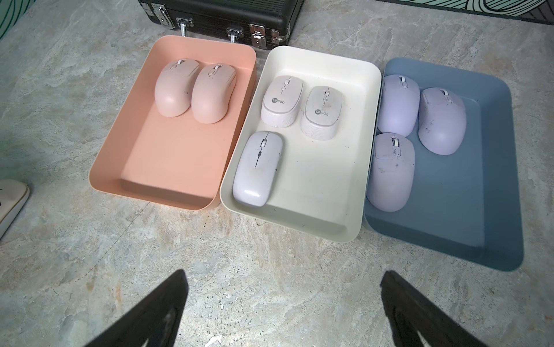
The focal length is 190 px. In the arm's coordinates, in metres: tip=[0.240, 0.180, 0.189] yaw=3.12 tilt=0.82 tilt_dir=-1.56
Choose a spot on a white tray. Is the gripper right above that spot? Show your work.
White tray: at (323, 180)
Where the gripper would land: (285, 262)
Offset right in the picture ≈ 0.060 m
Offset up in the picture ≈ 0.111 m
Picture right, in the arm's axes = (cos(yaw), sin(yaw)) = (cos(3.12), sin(3.12)) = (-1.000, 0.022)
Picture up, in the arm's axes = (-sin(yaw), cos(yaw)) = (-0.022, -1.000)
Move = offset right × picture right + offset up × picture up = 0.060 × (-1.000, 0.022) + 0.111 × (-0.022, -1.000) = (-0.062, -0.110) m
Goal = tip + move = (0.240, 0.180) + (-0.062, -0.110) = (0.178, 0.070) m
Distance to move = √((-0.062)² + (-0.110)²) = 0.126 m
Lined up (within 0.02 m)? 0.126 ≥ 0.02, so no
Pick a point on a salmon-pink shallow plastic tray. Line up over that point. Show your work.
Salmon-pink shallow plastic tray: at (168, 156)
Where the gripper would land: (285, 262)
Offset right in the picture ≈ -0.195 m
Offset up in the picture ≈ 0.149 m
Picture right, in the arm's axes = (cos(yaw), sin(yaw)) = (cos(3.12), sin(3.12)) = (-1.000, 0.022)
Picture up, in the arm's axes = (-sin(yaw), cos(yaw)) = (-0.022, -1.000)
Move = offset right × picture right + offset up × picture up = -0.195 × (-1.000, 0.022) + 0.149 × (-0.022, -1.000) = (0.192, -0.153) m
Goal = tip + move = (0.240, 0.180) + (0.192, -0.153) = (0.432, 0.027) m
Distance to move = √(0.192² + (-0.153)²) = 0.246 m
Lined up before moving (within 0.02 m)? 0.246 ≥ 0.02, so no
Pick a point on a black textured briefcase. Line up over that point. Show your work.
Black textured briefcase: at (222, 12)
Where the gripper would land: (285, 262)
Offset right in the picture ≈ -0.111 m
Offset up in the picture ≈ 0.379 m
Picture right, in the arm's axes = (cos(yaw), sin(yaw)) = (cos(3.12), sin(3.12)) = (-1.000, 0.022)
Picture up, in the arm's axes = (-sin(yaw), cos(yaw)) = (-0.022, -1.000)
Move = offset right × picture right + offset up × picture up = -0.111 × (-1.000, 0.022) + 0.379 × (-0.022, -1.000) = (0.103, -0.381) m
Goal = tip + move = (0.240, 0.180) + (0.103, -0.381) = (0.343, -0.201) m
Distance to move = √(0.103² + (-0.381)²) = 0.395 m
Lined up before moving (within 0.02 m)? 0.395 ≥ 0.02, so no
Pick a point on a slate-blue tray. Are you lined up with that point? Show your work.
Slate-blue tray: at (449, 204)
Where the gripper would land: (285, 262)
Offset right in the picture ≈ 0.243 m
Offset up in the picture ≈ 0.077 m
Picture right, in the arm's axes = (cos(yaw), sin(yaw)) = (cos(3.12), sin(3.12)) = (-1.000, 0.022)
Picture up, in the arm's axes = (-sin(yaw), cos(yaw)) = (-0.022, -1.000)
Move = offset right × picture right + offset up × picture up = 0.243 × (-1.000, 0.022) + 0.077 × (-0.022, -1.000) = (-0.245, -0.072) m
Goal = tip + move = (0.240, 0.180) + (-0.245, -0.072) = (-0.005, 0.108) m
Distance to move = √((-0.245)² + (-0.072)²) = 0.255 m
Lined up (within 0.02 m)? 0.255 ≥ 0.02, so no
